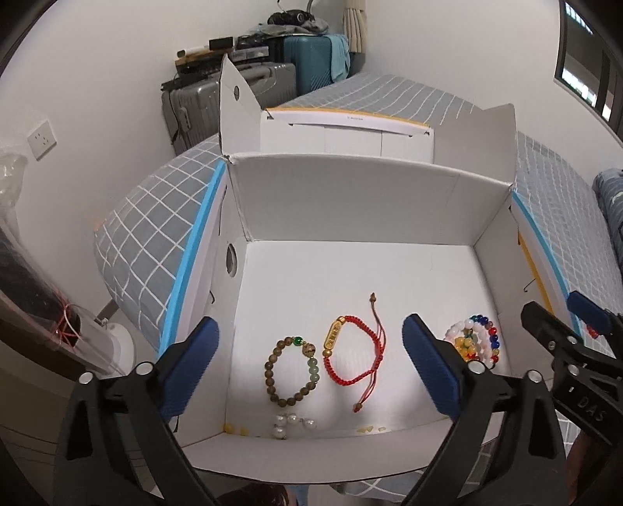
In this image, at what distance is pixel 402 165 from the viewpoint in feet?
0.69

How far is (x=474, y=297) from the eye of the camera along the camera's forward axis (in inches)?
10.02

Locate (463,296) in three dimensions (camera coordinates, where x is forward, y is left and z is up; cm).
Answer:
(25.6, -19.6, -5.2)

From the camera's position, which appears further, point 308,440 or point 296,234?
point 296,234

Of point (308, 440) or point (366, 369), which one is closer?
point (308, 440)

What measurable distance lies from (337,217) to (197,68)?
2.363 feet

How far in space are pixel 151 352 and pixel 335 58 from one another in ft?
4.67

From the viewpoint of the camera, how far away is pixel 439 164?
397 millimetres

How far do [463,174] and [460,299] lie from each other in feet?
0.50

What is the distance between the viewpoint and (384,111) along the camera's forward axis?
0.68 m

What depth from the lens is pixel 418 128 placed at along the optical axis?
0.40 metres

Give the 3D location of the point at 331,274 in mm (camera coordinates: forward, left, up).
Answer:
(271, -24, -21)

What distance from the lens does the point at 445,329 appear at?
0.23m

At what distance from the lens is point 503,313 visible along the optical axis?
0.747 feet

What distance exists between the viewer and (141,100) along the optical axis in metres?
0.51

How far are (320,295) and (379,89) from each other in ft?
3.19

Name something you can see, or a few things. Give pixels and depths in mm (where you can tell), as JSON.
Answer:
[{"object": "round brown wooden-bead bracelet", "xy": [292, 372]}, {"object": "white cardboard box", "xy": [351, 202], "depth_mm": 249}, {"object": "stacked bracelets", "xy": [477, 341]}]
